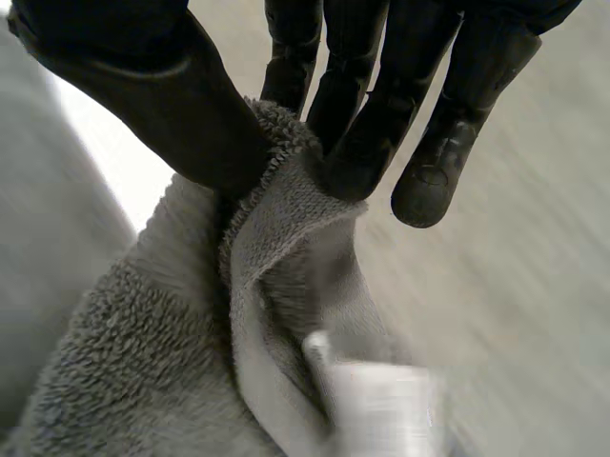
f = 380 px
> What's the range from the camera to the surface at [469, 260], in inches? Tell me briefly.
Somewhere near 21.4 in.
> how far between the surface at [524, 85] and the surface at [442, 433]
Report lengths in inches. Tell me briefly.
Looks like 19.7 in.
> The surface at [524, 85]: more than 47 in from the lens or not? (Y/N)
N
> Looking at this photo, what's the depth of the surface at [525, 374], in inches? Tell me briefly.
Depth: 20.4 in.
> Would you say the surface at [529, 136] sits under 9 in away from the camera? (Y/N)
N
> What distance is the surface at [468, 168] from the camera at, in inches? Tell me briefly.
Depth: 21.2 in.
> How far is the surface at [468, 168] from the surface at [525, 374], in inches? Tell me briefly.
I'd say 11.8 in.
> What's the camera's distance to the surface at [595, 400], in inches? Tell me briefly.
That's 19.0 in.
